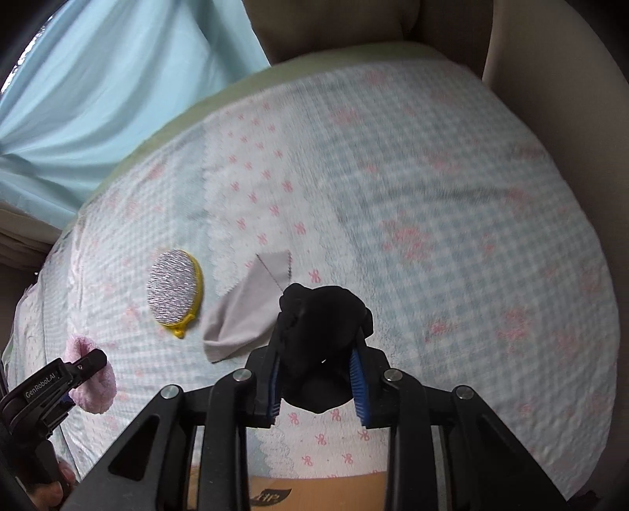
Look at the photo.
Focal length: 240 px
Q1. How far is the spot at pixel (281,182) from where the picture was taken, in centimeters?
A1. 29.0 centimeters

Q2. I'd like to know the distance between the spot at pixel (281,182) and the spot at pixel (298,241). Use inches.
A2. 3.4 inches

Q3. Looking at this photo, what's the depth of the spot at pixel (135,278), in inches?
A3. 12.7 inches

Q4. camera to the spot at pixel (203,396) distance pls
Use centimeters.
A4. 6.8 centimeters

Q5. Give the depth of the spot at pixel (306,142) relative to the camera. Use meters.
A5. 0.297 meters

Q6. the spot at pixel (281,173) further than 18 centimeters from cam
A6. yes

